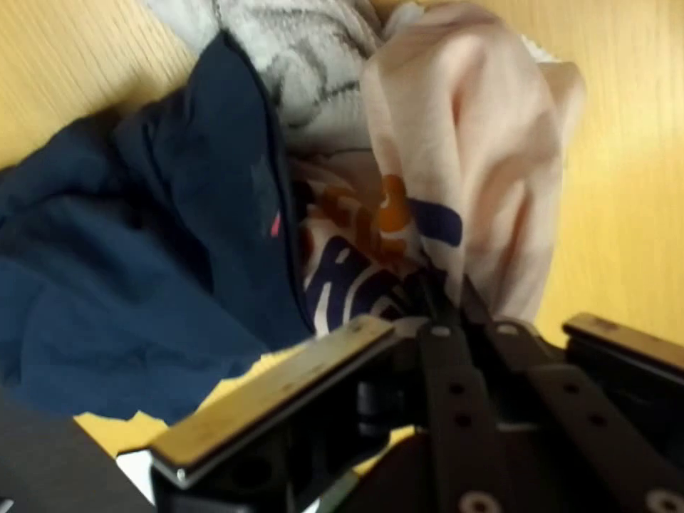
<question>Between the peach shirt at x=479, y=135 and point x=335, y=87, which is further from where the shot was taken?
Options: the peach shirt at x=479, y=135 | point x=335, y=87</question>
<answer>point x=335, y=87</answer>
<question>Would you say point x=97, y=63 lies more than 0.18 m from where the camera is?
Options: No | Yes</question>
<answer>Yes</answer>
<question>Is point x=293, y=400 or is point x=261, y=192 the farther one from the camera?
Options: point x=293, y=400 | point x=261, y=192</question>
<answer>point x=261, y=192</answer>
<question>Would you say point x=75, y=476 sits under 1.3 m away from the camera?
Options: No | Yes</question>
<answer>No</answer>
